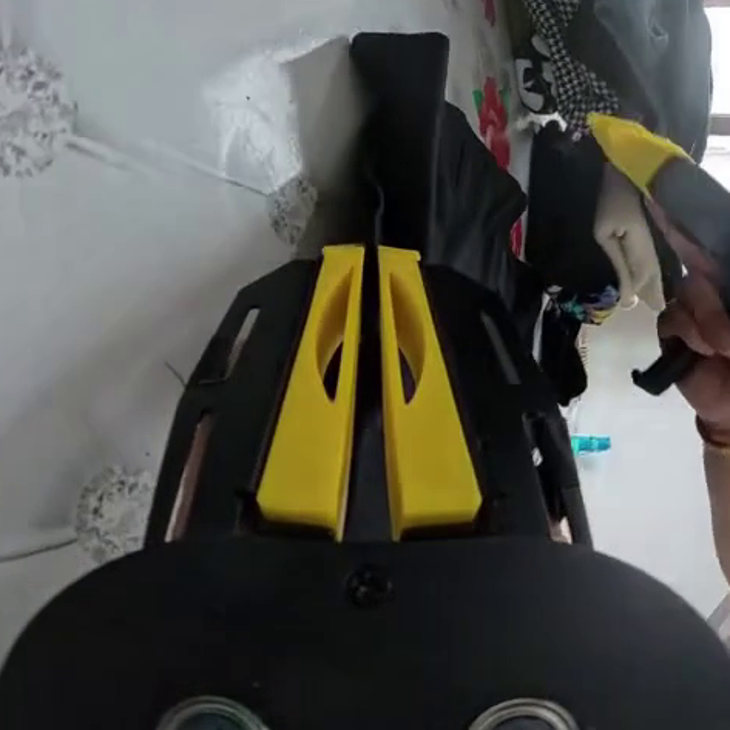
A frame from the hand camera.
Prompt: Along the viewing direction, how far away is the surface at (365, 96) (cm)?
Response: Roughly 20.3 cm.

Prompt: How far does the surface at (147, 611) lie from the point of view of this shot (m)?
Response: Roughly 0.051 m.

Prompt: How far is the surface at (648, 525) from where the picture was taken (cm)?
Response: It's about 178.2 cm away.

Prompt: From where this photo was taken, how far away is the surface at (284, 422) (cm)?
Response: 7.9 cm, roughly.

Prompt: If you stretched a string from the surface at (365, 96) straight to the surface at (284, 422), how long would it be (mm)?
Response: Estimated: 197 mm.

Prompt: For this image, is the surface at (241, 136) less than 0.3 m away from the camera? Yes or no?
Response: yes

